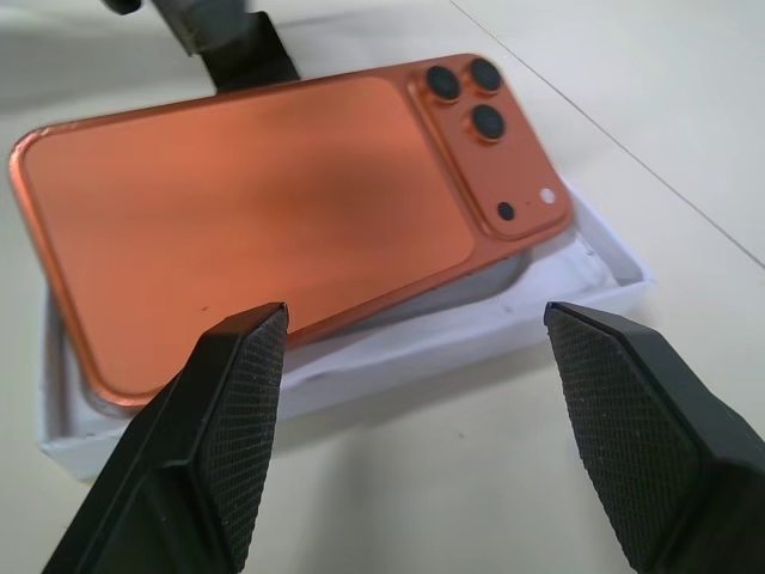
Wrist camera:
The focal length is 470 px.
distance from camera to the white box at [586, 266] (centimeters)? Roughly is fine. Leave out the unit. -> 19
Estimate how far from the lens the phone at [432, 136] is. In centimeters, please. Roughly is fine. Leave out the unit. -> 17
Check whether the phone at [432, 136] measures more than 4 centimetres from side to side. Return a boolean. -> true
